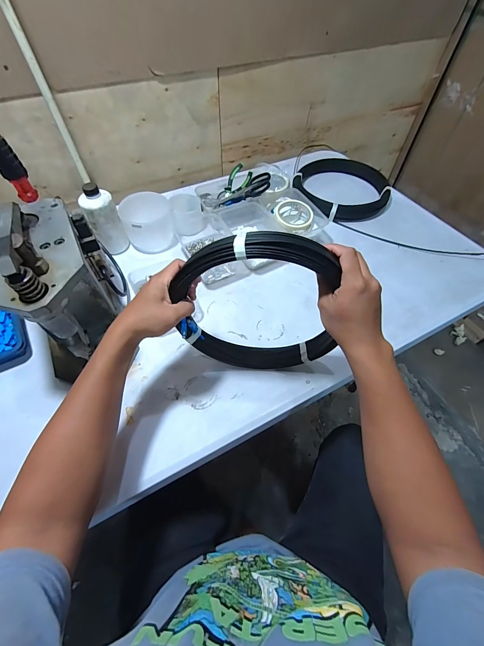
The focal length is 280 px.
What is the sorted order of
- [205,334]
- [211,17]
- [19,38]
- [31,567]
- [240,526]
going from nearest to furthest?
[31,567] < [205,334] < [19,38] < [211,17] < [240,526]

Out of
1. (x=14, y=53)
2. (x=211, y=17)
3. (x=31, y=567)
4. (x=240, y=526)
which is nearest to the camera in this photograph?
(x=31, y=567)

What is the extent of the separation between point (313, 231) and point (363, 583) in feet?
2.282

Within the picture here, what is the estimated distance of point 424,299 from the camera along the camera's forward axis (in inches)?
24.28

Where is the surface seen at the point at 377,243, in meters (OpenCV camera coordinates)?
(0.359, -0.210, 0.743)

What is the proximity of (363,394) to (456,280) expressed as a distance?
19.34 inches

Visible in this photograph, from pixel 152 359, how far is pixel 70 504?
27.8 cm

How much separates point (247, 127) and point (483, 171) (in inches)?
38.01

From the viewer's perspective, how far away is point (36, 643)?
0.205 m

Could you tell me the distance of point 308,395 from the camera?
509mm

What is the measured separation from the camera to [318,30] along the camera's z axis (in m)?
0.847

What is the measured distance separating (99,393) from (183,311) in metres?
0.147

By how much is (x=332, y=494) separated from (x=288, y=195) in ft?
2.368

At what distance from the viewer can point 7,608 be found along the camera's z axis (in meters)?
0.213

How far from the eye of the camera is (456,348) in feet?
4.588

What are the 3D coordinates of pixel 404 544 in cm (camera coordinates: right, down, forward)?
(17.5, 23.8, 30.2)

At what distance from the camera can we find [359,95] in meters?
1.073

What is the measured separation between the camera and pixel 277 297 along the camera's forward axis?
0.648 meters

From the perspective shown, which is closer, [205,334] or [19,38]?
[205,334]

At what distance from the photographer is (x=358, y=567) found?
0.469 metres

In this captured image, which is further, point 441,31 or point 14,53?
point 441,31

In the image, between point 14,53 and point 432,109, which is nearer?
point 14,53

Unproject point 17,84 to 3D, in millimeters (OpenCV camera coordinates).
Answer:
(-511, -543, 636)
